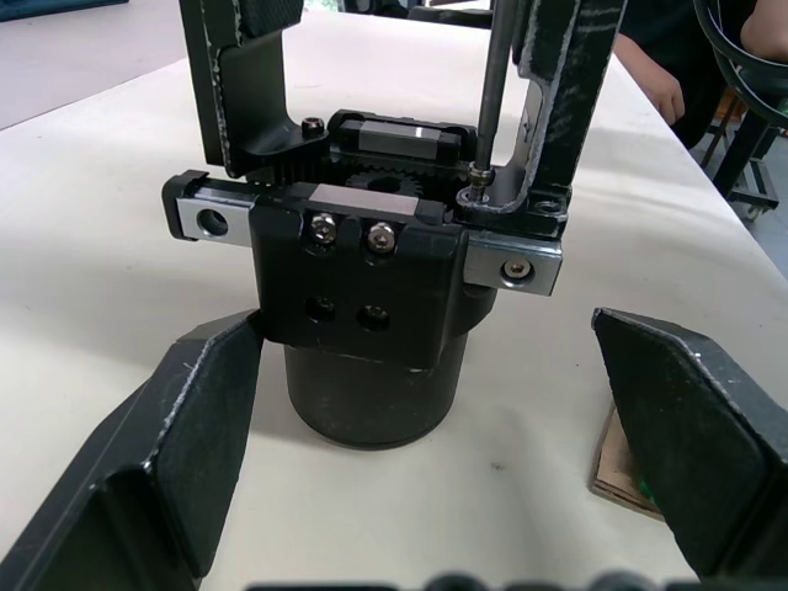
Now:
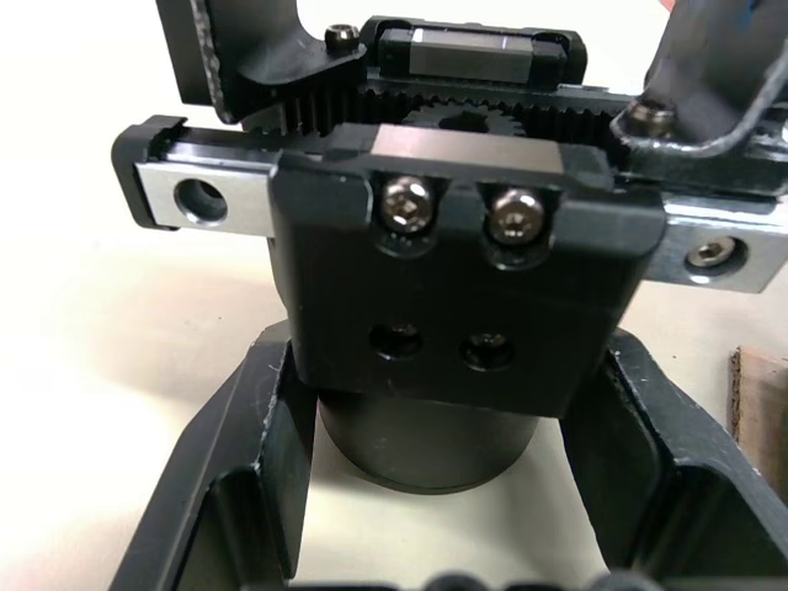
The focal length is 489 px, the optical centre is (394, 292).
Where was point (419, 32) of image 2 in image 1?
[367, 123]
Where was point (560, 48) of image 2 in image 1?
[459, 138]
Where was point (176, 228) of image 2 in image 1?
[196, 239]
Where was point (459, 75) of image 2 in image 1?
[390, 151]
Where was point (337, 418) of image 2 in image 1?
[297, 382]
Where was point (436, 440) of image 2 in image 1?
[363, 396]
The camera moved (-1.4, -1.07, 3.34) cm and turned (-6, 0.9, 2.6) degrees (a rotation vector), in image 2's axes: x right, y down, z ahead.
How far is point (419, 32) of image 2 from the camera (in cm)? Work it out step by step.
Match in image 1: (367, 123)
Lens distortion: small
With the camera's turn undone = (367, 123) rotated by (6, -0.9, -2.6) degrees = (349, 65)
Shift in x = 349 − 419 = -70 px
Pixels from centre = 349 − 394 = -45 px
Depth = (focal length × move right − pixels from centre × move ahead) / shift = (489 × (-1.4) − (-45) × 3.34) / (-70) = (-684.6 − (-150.3)) / (-70) = -534.3 / (-70) = 7.6 cm
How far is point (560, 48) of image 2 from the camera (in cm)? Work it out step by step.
Match in image 1: (459, 138)
Lens distortion: small
With the camera's turn undone = (459, 138) rotated by (6, -0.9, -2.6) degrees = (445, 77)
Shift in x = 445 − 560 = -115 px
Pixels from centre = 445 − 394 = 51 px
Depth = (focal length × move right − pixels from centre × move ahead) / shift = (489 × (-1.4) − 51 × 3.34) / (-115) = (-684.6 − 170.34) / (-115) = -854.94 / (-115) = 7.4 cm
